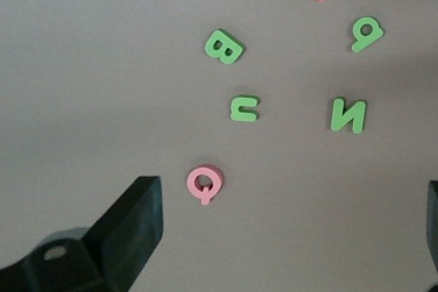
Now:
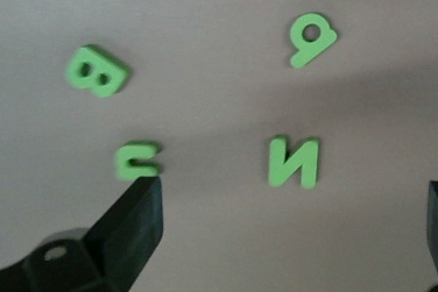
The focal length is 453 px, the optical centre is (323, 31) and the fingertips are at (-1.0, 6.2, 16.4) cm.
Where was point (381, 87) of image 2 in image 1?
[410, 69]
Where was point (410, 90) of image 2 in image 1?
[430, 73]
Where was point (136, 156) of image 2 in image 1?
[244, 104]
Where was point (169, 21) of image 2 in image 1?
[274, 16]
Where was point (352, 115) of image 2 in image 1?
[389, 87]
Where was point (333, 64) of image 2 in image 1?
[379, 51]
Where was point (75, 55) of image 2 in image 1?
[210, 35]
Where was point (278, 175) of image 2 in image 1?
[337, 123]
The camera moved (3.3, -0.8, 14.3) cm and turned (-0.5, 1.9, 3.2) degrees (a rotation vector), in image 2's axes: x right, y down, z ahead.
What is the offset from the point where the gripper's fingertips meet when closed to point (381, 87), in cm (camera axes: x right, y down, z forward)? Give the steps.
Match in image 1: (410, 69)
Lens distortion: small
Corrected for the turn = (410, 69) rotated by (0.5, -1.9, -3.2) degrees = (396, 60)
Parallax in y = 60 - 87 = -27 px
Pixels from centre = 60 - 31 = 29 px
Depth = (focal length * move down - pixels from centre * move ahead) / parallax = (453 * (-0.8) - 29 * 14.3) / (-27) = (-362.4 - 414.7) / (-27) = -777.1 / (-27) = 28.8 cm
Right of the camera = (x - centre x) * depth / focal length = (381 - 323) * 28.8 / 453 = 3.7 cm
Down from the camera = (y - centre y) * depth / focal length = (87 - 31) * 28.8 / 453 = 3.6 cm
From the fingertips = (right, down, depth) - fingertips = (3.7, 3.6, 28.8) - (-1.0, 6.2, 16.4) = (4.7, -2.6, 12.4) cm
Would the fingertips close on that exact spot? no
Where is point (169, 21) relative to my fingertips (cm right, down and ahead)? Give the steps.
Match in image 1: (274, 16)
Lens distortion: small
Corrected for the turn = (274, 16) rotated by (0.5, -1.9, -3.2) degrees = (258, 15)
Parallax in x = 258 - 169 = 89 px
Pixels from centre = 258 - 323 = -65 px
Depth = (focal length * move right - pixels from centre * move ahead) / parallax = (453 * 3.3 - (-65) * 14.3) / 89 = (1494.9 - (-929.5)) / 89 = 2424.4 / 89 = 27.2 cm
Right of the camera = (x - centre x) * depth / focal length = (169 - 323) * 27.2 / 453 = -9.2 cm
Down from the camera = (y - centre y) * depth / focal length = (21 - 31) * 27.2 / 453 = -0.6 cm
From the fingertips = (right, down, depth) - fingertips = (-9.2, -0.6, 27.2) - (-1.0, 6.2, 16.4) = (-8.2, -6.8, 10.8) cm
Would the fingertips close on that exact spot? no
